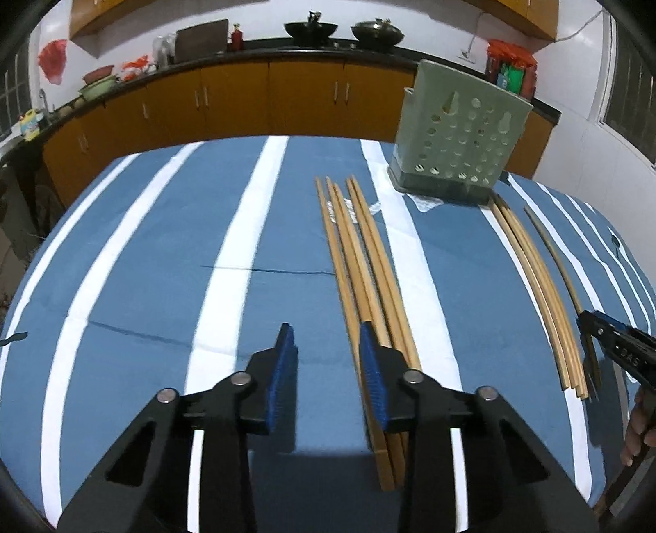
<question>Of the table run orange kitchen cabinets at (246, 97) and the green perforated utensil holder at (459, 126), which lies nearer to the camera? Format: JSON</question>
<answer>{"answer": "green perforated utensil holder"}</answer>
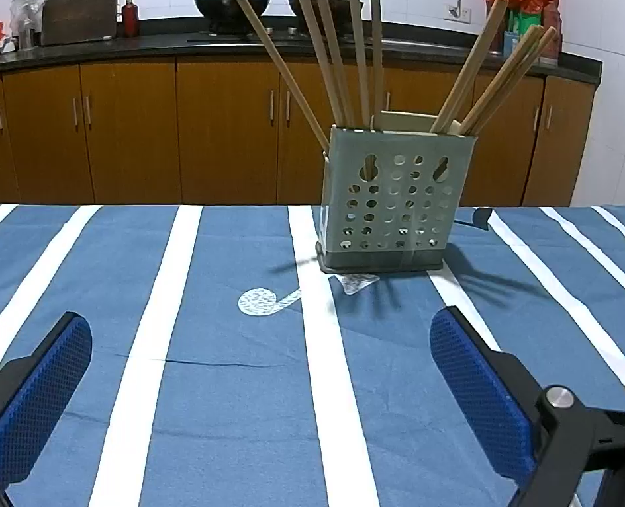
<question>Of the dark worktop at (130, 46) and the cutting board at (77, 14), which lies nearer to the camera? Format: JSON</question>
<answer>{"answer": "dark worktop"}</answer>
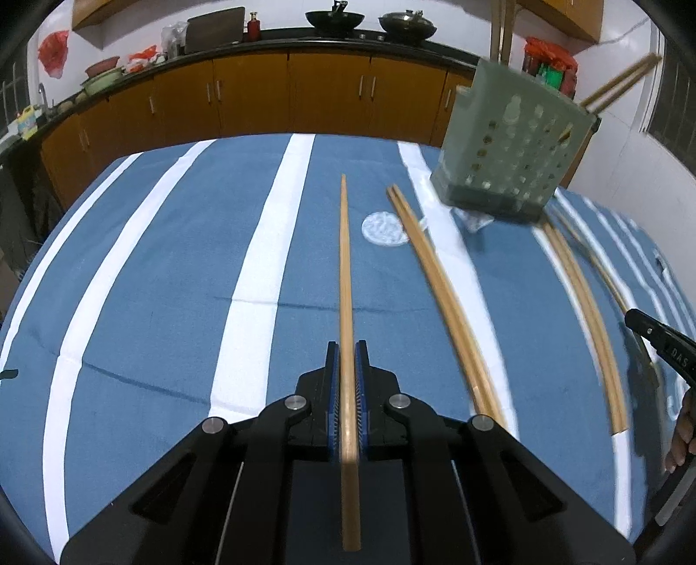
<question>Of the single wooden chopstick at (345, 278) and the small white round mat at (385, 228), which lies nearer to the camera? Format: JSON</question>
<answer>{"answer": "single wooden chopstick"}</answer>
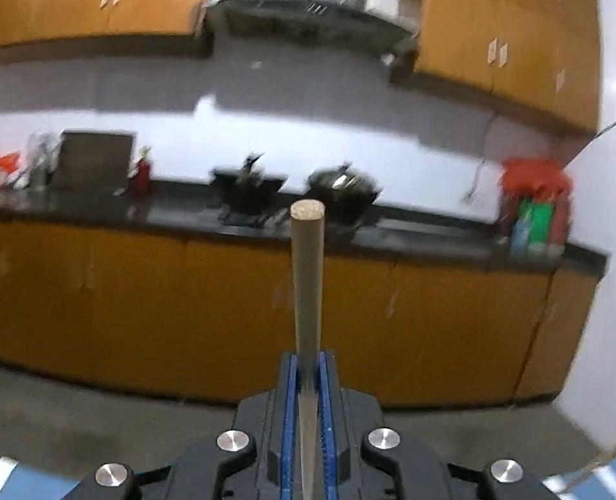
<question>Of point (413, 213) and the dark counter at (156, 213), which lies nearer to the camera? Format: JSON</question>
<answer>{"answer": "dark counter at (156, 213)"}</answer>
